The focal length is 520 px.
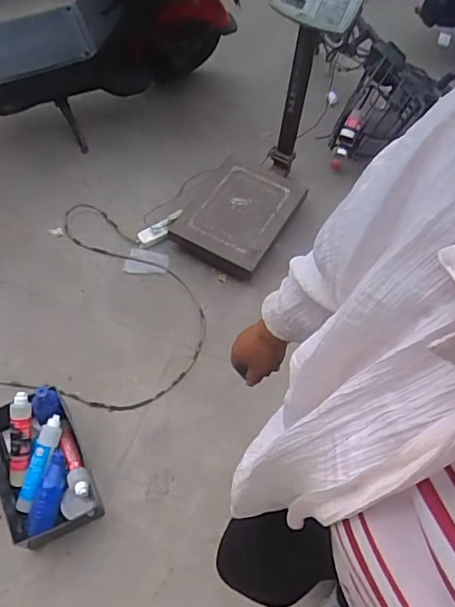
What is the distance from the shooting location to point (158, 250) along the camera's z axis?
175.2cm

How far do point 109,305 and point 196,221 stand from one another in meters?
0.396

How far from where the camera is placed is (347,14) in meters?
1.489

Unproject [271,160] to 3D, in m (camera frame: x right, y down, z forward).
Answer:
(0.171, -0.558, 2.022)

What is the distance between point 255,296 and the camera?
164.6cm

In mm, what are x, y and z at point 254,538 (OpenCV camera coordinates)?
(42, 359, 809)

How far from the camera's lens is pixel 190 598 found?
1242 millimetres

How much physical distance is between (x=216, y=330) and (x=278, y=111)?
1315 millimetres

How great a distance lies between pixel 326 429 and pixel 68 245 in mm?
1554

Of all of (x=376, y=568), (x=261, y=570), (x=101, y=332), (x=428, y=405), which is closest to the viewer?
(x=428, y=405)

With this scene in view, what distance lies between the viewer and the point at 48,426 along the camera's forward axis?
4.397 feet

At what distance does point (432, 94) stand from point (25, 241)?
1657mm

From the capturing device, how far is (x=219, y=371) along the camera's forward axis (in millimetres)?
1525

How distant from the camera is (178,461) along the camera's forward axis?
55.16 inches

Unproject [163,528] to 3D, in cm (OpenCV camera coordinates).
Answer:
(-16.0, 56.2, 132.2)

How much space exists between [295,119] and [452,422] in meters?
1.773

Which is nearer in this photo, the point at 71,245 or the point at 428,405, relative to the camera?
the point at 428,405

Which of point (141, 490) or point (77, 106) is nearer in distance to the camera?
point (141, 490)

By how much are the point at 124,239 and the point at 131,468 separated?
75.6cm

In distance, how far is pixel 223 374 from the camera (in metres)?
1.522

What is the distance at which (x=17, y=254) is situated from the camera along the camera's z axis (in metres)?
1.726

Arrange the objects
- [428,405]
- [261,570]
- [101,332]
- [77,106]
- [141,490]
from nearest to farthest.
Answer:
[428,405] < [261,570] < [141,490] < [101,332] < [77,106]

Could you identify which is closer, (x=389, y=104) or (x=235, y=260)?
(x=235, y=260)
